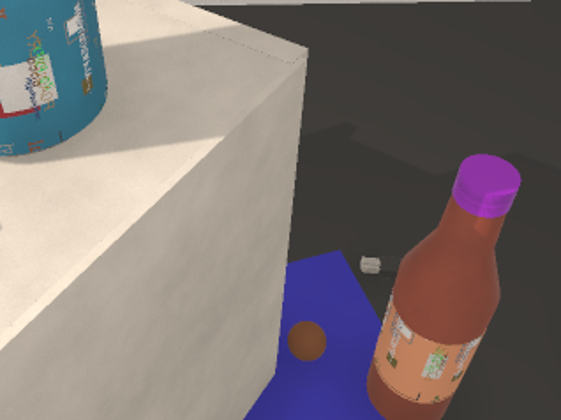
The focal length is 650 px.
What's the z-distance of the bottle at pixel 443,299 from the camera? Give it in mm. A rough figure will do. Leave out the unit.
394

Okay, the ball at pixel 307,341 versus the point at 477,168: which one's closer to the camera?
point at 477,168

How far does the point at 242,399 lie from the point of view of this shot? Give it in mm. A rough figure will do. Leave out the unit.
470

